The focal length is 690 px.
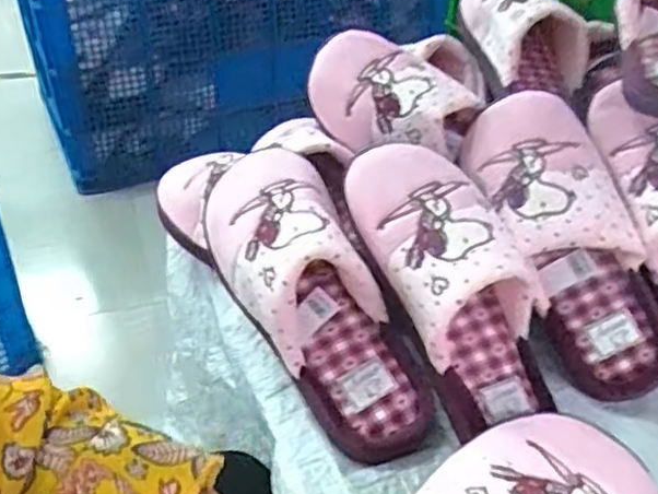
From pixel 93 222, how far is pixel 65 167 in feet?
0.484

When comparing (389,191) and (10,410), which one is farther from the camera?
(389,191)

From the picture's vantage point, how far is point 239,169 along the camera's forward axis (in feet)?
1.728

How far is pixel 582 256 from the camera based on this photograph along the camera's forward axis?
1.692 ft

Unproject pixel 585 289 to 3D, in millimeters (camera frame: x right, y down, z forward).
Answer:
(189, 31, 511)

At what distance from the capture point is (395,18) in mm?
1788

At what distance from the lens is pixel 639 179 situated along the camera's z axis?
0.512 meters

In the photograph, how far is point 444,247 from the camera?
0.450 meters

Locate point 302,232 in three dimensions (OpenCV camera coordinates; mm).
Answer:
(-18, -10, 460)

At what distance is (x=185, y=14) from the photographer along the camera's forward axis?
5.075 ft

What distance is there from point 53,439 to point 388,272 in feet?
0.827

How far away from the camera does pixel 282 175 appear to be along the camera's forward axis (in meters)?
0.499

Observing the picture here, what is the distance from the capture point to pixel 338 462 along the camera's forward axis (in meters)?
0.445

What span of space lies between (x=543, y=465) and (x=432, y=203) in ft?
0.594

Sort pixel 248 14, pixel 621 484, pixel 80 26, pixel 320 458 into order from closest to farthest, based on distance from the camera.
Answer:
pixel 621 484 → pixel 320 458 → pixel 80 26 → pixel 248 14

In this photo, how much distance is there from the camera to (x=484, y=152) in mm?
537

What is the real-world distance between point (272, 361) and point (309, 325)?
0.163 ft

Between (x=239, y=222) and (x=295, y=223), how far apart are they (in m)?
0.046

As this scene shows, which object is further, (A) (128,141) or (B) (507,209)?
(A) (128,141)

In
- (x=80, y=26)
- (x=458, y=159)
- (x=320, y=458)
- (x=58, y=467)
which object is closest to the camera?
(x=58, y=467)

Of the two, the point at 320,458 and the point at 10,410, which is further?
the point at 320,458

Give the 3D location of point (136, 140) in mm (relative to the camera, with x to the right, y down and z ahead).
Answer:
(-451, -249, 1623)

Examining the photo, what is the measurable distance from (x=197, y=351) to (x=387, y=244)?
0.230m
